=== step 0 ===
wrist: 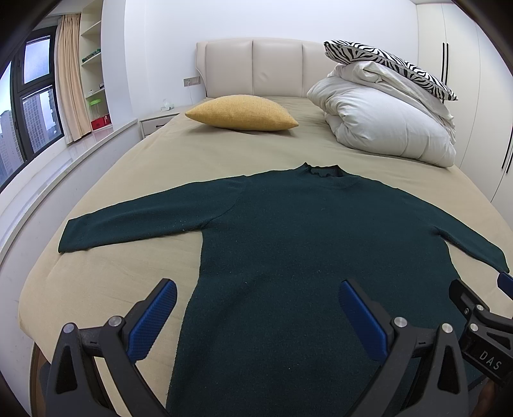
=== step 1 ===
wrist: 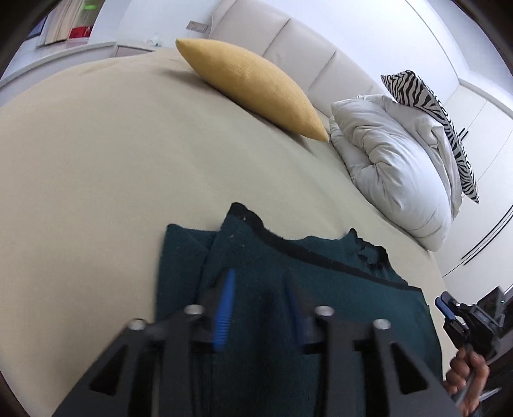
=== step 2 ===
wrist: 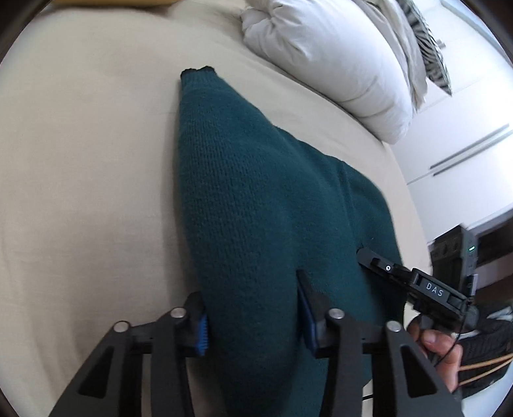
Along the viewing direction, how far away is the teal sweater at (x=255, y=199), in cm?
10 cm
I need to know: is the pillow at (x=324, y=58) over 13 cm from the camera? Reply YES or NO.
YES
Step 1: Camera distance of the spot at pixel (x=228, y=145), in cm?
23 cm
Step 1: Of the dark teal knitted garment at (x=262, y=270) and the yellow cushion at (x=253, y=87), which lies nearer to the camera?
the dark teal knitted garment
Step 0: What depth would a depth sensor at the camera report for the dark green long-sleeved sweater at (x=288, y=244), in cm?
27 cm
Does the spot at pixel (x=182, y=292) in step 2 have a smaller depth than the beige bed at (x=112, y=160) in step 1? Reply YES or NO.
YES
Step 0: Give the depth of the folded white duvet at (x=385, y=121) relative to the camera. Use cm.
46 cm
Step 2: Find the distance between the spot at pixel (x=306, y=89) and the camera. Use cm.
31 cm
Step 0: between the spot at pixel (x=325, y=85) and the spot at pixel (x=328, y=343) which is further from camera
the spot at pixel (x=325, y=85)
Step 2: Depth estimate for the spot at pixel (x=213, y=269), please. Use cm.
8 cm
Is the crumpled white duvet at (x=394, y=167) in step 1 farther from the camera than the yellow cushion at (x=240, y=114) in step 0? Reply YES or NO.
NO
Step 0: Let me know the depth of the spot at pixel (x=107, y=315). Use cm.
18 cm
